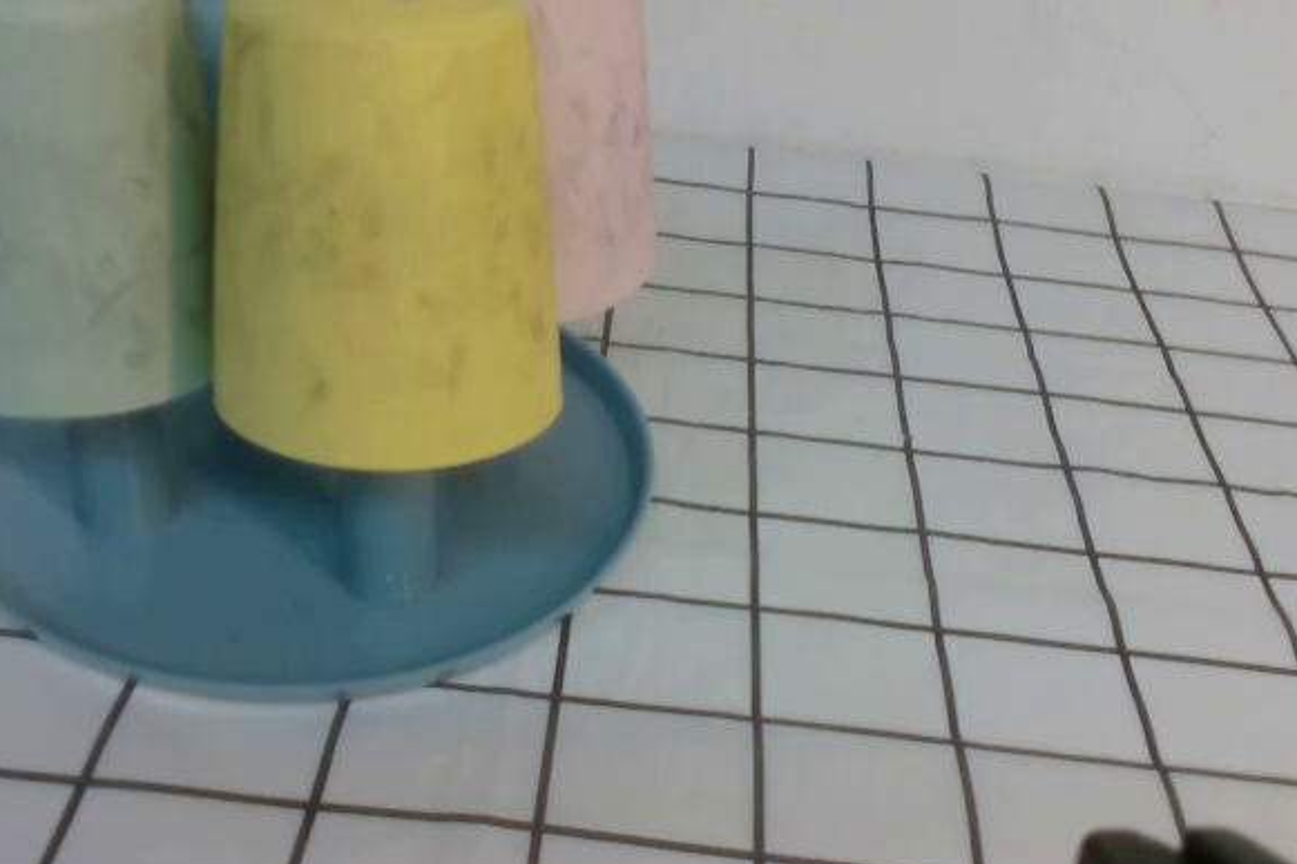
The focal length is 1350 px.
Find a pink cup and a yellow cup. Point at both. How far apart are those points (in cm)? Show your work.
Pink cup: at (588, 39), depth: about 29.1 cm
Yellow cup: at (385, 291), depth: about 26.2 cm
Gap across the image: about 7.1 cm
Depth gap = 29.1 - 26.2 = 2.9 cm
Distance = sqrt(gap across the image^2 + depth gap^2) = sqrt(7.1^2 + 2.9^2) = 7.7 cm
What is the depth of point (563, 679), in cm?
32.6
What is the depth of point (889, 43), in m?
0.539
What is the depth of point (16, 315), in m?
0.284
